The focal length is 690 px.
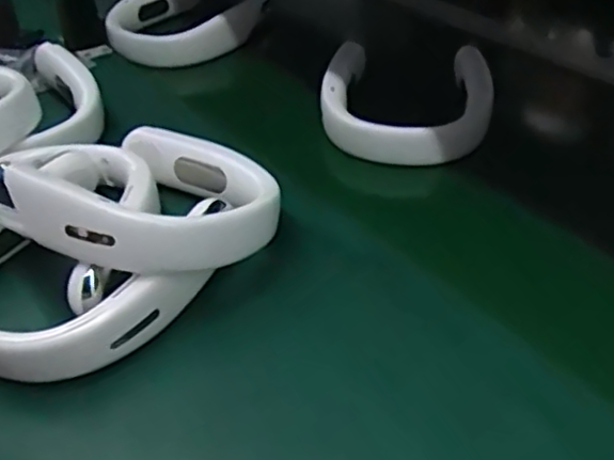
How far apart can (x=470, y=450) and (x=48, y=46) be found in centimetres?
61.6

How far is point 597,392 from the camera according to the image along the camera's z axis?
489 mm

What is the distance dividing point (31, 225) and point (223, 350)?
188 mm

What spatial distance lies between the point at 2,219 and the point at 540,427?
0.439 metres

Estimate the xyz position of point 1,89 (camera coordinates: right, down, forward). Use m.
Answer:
(-0.310, -0.143, 0.697)

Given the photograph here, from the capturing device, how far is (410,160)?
69.8 centimetres

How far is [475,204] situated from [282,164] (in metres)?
0.214

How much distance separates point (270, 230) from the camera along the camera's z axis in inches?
21.36

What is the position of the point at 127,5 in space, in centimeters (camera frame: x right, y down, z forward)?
(-25.1, -31.4, 94.9)

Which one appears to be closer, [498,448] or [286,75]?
[498,448]

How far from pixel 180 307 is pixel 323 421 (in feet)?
0.436

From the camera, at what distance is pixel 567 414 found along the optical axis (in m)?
0.488

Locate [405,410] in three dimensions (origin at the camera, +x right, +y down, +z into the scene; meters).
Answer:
(0.069, 0.126, 0.490)

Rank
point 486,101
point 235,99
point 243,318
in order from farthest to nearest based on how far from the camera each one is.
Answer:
point 235,99 → point 486,101 → point 243,318

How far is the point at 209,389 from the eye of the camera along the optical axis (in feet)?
1.609

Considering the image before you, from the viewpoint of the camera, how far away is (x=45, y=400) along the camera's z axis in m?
0.479

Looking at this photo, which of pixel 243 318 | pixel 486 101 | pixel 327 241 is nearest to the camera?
pixel 243 318

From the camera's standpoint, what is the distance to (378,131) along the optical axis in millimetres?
677

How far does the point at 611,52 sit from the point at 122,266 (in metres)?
1.458

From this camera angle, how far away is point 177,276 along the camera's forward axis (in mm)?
501

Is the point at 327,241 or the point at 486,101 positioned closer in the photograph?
the point at 327,241

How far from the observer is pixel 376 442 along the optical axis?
47.9cm

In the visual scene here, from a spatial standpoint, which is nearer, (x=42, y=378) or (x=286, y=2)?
(x=42, y=378)
